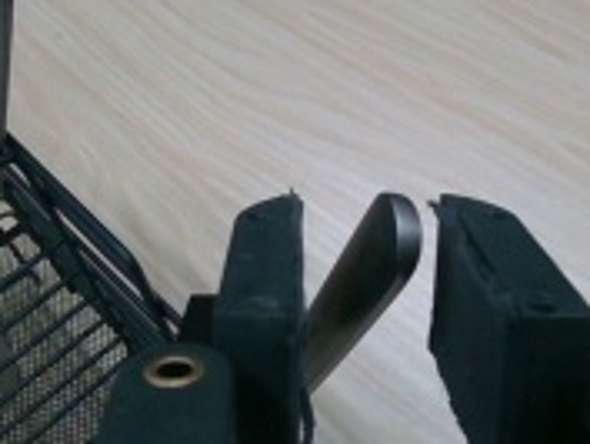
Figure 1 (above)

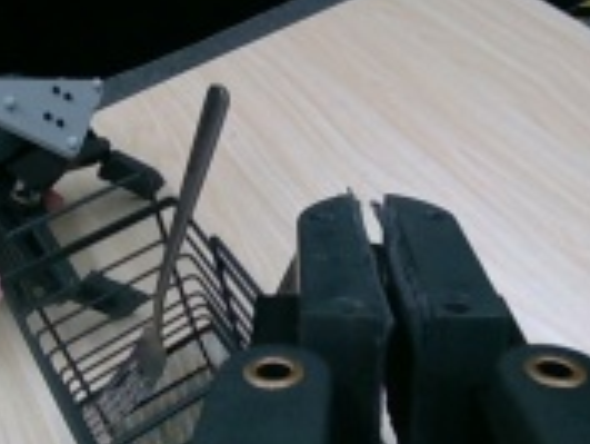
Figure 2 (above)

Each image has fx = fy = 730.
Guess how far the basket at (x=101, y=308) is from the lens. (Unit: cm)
41.4
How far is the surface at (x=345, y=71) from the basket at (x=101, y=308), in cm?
27.3
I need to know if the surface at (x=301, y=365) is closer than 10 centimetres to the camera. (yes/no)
Yes.
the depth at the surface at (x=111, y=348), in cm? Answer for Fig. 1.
28.5
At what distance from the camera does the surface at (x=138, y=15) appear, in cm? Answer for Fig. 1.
46.8
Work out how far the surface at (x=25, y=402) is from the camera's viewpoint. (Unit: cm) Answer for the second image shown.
40.6
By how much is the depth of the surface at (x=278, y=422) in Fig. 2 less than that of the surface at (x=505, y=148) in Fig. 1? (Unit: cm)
29.8
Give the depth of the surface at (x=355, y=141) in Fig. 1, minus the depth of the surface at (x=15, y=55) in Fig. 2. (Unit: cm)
-78.9
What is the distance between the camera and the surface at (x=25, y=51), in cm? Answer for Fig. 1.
45.8
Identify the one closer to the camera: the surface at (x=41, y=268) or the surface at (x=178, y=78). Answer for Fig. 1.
surface at (x=41, y=268)
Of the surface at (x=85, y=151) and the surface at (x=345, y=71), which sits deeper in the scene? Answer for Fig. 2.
surface at (x=345, y=71)
